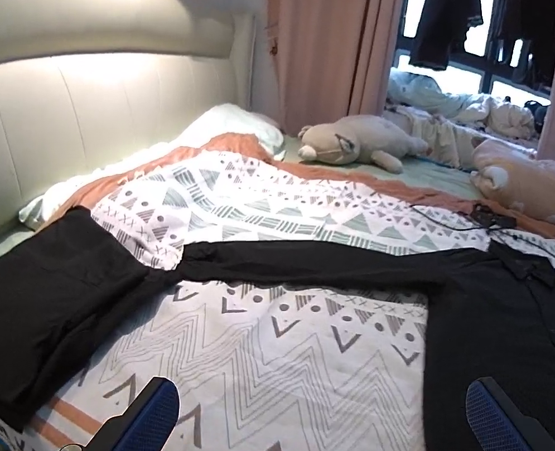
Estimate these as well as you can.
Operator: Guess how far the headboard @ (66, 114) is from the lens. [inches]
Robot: 28.2 in.
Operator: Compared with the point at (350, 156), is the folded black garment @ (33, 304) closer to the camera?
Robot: Yes.
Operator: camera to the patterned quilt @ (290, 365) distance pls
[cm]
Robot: 35.3 cm.
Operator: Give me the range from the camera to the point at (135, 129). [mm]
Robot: 999 mm.
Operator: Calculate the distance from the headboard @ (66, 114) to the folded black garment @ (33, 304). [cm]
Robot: 58.6 cm.
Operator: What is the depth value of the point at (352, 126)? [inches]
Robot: 52.7 in.
